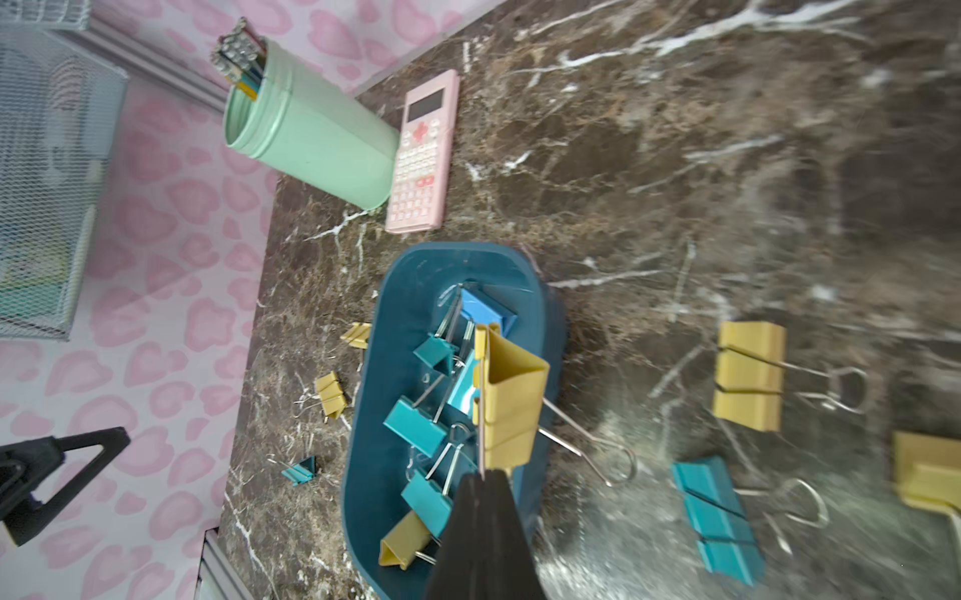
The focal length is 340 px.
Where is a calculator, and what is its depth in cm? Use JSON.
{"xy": [418, 192], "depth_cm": 36.3}
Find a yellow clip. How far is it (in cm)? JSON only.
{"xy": [355, 336], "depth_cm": 39.4}
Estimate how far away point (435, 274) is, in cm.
31.3
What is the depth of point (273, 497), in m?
0.49
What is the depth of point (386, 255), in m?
0.41
